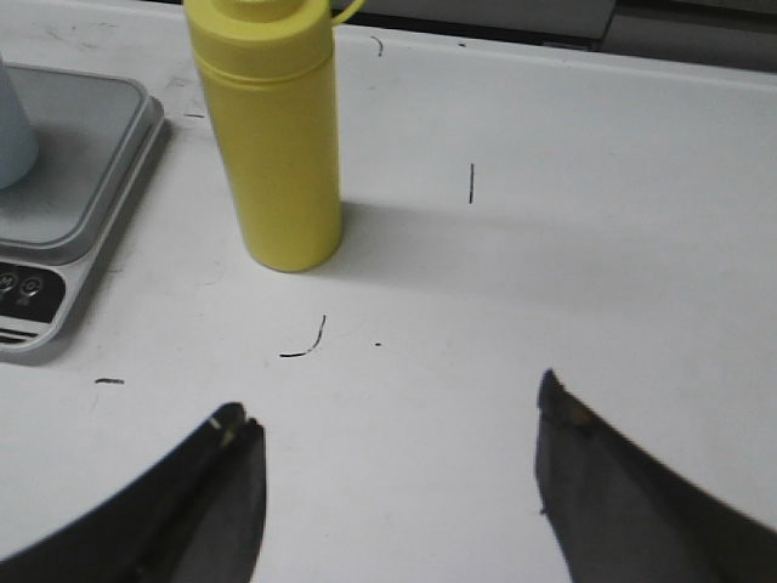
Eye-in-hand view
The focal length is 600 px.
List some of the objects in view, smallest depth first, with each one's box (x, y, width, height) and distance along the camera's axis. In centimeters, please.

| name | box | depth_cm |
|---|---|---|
| yellow bottle | [185, 0, 178, 272] | 25.0 |
| silver kitchen scale | [0, 64, 165, 292] | 37.7 |

